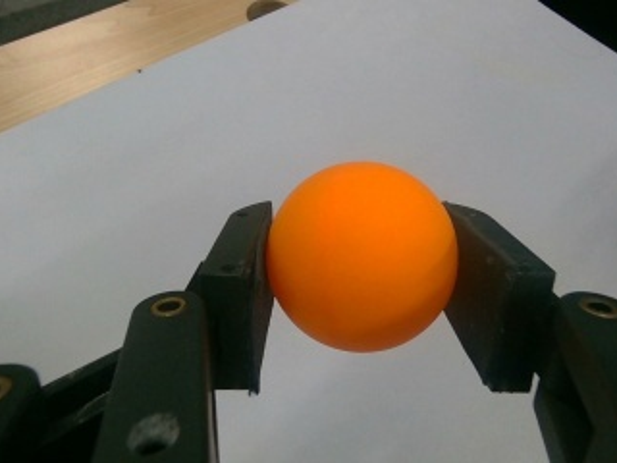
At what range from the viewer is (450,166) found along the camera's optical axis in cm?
31.7

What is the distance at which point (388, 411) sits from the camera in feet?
0.745

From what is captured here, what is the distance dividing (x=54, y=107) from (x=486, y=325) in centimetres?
34.7

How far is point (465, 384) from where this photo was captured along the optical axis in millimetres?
240

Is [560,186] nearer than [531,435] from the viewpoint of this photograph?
No

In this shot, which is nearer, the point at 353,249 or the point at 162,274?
the point at 353,249

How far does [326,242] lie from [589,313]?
0.046m

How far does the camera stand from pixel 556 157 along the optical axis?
34.0 centimetres

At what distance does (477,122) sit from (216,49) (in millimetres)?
222

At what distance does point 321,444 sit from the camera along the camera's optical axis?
0.215 metres

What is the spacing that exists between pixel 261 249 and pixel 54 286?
198 millimetres

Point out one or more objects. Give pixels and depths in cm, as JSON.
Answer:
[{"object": "ball", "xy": [363, 255], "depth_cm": 8.0}]

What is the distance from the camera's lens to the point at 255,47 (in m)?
0.348

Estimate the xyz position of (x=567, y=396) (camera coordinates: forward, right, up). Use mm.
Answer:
(69, 43, -27)

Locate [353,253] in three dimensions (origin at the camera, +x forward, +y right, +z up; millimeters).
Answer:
(81, 9, -4)

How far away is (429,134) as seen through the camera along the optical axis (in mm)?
330

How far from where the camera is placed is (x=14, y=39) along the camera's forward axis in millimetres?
1264
